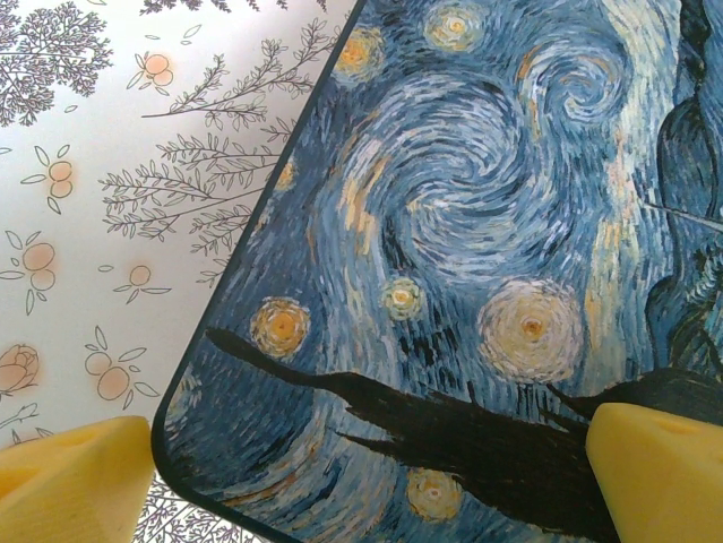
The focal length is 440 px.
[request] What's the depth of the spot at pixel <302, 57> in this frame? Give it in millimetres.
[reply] approx. 193 millimetres
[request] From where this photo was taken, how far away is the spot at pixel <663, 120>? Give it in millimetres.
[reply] approx. 102 millimetres
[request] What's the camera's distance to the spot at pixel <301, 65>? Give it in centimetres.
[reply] approx. 19.2 centimetres
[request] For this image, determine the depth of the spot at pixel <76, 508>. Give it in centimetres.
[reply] approx. 7.1 centimetres
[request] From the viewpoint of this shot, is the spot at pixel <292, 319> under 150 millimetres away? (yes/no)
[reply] yes
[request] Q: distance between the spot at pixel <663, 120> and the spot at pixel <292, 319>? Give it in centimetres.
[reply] approx. 9.8 centimetres
